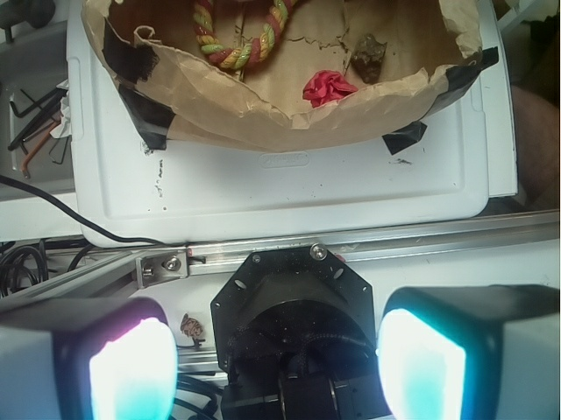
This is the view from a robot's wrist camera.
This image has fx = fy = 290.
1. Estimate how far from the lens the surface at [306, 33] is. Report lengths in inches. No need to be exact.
~11 inches
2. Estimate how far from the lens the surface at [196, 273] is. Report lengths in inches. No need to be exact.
~12 inches
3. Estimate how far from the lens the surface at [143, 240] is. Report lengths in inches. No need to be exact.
~12 inches
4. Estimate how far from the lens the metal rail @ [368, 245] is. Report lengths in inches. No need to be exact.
~12 inches
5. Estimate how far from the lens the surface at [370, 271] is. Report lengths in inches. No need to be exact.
~12 inches
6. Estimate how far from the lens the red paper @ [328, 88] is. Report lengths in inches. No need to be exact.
~10 inches
